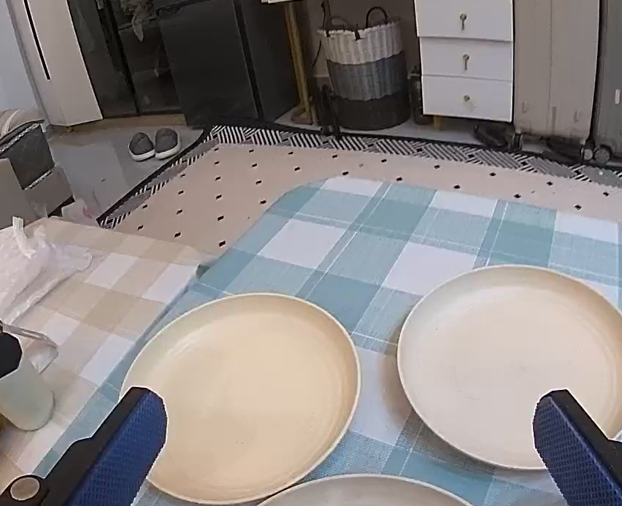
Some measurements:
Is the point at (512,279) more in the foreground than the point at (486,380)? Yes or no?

No.

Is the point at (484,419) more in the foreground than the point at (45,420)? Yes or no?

Yes.

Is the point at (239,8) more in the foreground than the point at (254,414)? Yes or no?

No.

